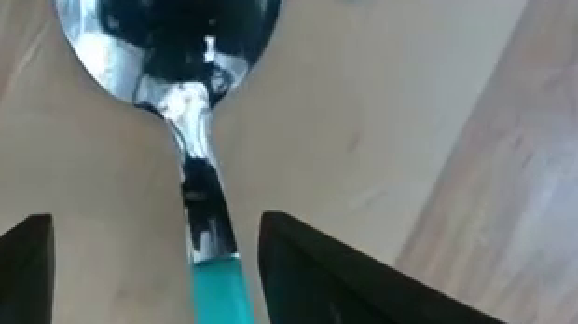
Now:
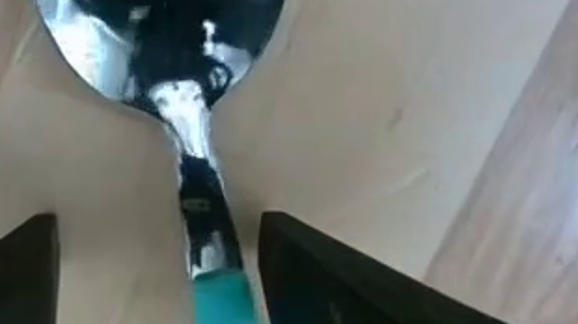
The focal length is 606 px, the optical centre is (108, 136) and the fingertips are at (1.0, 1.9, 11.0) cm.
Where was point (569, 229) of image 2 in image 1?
[515, 244]
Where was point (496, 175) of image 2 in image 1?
[448, 193]
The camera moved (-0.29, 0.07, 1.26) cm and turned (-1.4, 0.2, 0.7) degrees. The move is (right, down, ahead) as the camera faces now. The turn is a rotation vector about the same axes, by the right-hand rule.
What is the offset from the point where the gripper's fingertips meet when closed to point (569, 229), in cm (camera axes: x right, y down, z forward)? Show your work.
Match in image 1: (515, 244)
Lens distortion: small
Without the rotation = (515, 244) rotated by (1.4, -0.2, -0.7) degrees = (512, 224)
Parallax in x = 512 - 569 = -57 px
Pixels from centre = 512 - 108 = 404 px
Depth = (focal length × move right - pixels from centre × move ahead) / parallax = (606 × (-0.29) - 404 × 1.26) / (-57) = (-175.74 - 509.04) / (-57) = -684.78 / (-57) = 12.0 cm
Right of the camera ≈ 9.3 cm
Down from the camera ≈ 1.9 cm
From the fingertips = (right, down, depth) - fingertips = (9.3, 1.9, 12.0) - (1.0, 1.9, 11.0) = (8.3, 0.0, 1.0) cm
Between the fingers? no
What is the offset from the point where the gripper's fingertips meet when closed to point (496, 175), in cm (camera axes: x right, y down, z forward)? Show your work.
Match in image 1: (448, 193)
Lens distortion: small
Without the rotation = (448, 193) rotated by (1.4, -0.2, -0.7) degrees = (445, 174)
Parallax in x = 445 - 496 = -51 px
Pixels from centre = 445 - 108 = 337 px
Depth = (focal length × move right - pixels from centre × move ahead) / parallax = (606 × (-0.29) - 337 × 1.26) / (-51) = (-175.74 - 424.62) / (-51) = -600.36 / (-51) = 11.8 cm
Right of the camera ≈ 7.7 cm
Down from the camera ≈ 0.8 cm
From the fingertips = (right, down, depth) - fingertips = (7.7, 0.8, 11.8) - (1.0, 1.9, 11.0) = (6.7, -1.1, 0.8) cm
Between the fingers? no
